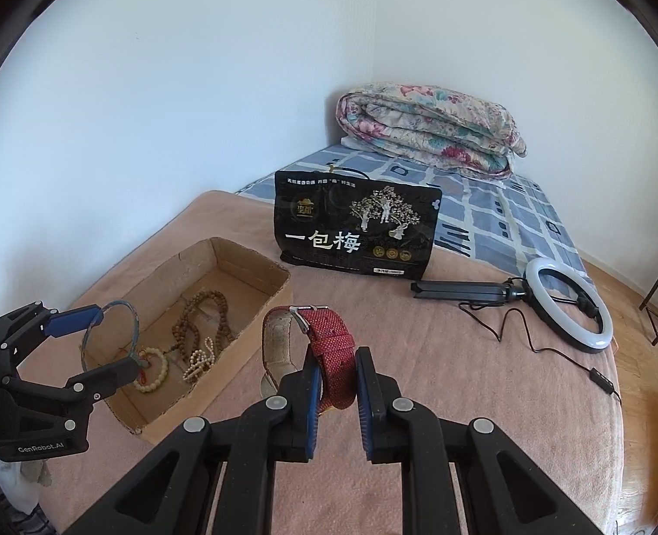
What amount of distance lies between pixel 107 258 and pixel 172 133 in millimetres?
292

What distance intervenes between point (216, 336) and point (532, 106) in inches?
63.68

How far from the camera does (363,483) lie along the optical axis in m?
0.189

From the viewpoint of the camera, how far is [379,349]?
1.026 ft

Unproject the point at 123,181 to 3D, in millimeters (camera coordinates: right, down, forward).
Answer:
(-401, -175, 390)

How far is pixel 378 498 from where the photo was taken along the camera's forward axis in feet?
0.575

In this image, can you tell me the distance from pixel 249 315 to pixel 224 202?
1.127 ft

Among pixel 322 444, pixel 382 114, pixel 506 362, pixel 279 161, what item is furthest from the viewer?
pixel 382 114

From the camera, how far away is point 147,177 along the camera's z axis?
17.32 inches

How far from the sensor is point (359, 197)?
0.356 metres

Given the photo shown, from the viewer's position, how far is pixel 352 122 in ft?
3.072

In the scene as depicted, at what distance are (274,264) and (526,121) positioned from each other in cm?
147.3

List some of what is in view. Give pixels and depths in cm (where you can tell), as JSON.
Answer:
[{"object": "red watch", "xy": [332, 350], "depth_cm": 10.3}, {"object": "ring light", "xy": [568, 310]}]

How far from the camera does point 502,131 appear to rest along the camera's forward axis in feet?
2.271

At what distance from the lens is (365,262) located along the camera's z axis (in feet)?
1.307

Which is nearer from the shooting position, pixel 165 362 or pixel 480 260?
pixel 165 362

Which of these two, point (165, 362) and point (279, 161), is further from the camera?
point (279, 161)

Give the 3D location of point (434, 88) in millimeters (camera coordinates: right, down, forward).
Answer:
(391, -680, 783)
